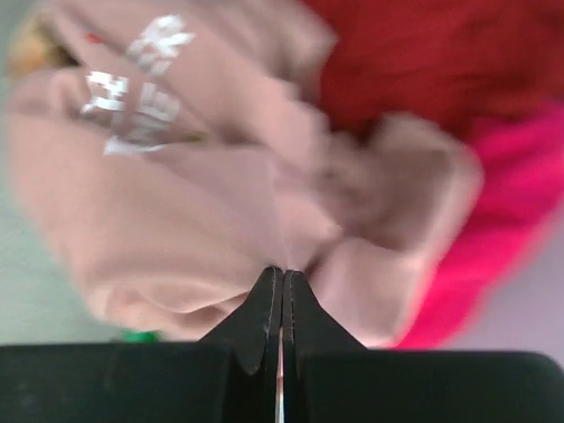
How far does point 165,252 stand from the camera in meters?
0.177

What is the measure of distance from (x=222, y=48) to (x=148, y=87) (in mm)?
43

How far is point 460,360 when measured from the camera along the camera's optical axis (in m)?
0.033

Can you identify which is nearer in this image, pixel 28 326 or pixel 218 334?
pixel 218 334

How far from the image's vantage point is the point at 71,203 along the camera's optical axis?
0.190 m

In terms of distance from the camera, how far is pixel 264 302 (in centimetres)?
10.2

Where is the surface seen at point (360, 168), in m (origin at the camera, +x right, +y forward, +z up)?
(0.053, 0.297, 0.029)

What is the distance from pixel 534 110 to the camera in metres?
0.296

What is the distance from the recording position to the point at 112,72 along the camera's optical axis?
0.711 feet

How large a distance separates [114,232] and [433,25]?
0.225 metres

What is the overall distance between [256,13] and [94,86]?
94mm

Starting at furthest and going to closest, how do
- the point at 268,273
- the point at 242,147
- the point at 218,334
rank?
the point at 242,147
the point at 268,273
the point at 218,334

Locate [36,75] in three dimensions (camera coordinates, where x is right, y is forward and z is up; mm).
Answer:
(-117, 211, 65)

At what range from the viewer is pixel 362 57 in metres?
0.279

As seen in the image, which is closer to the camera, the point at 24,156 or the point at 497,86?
the point at 24,156

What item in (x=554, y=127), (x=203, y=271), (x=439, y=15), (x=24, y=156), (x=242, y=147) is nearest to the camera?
(x=203, y=271)

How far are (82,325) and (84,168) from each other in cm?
17.1

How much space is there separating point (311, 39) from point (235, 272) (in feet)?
0.505

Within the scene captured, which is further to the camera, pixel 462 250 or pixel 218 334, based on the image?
pixel 462 250

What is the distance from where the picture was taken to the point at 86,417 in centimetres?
3.0

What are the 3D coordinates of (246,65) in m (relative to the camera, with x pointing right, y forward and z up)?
(-0.019, 0.233, 0.077)

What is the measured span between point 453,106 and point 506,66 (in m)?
0.043

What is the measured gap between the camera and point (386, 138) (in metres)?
0.295
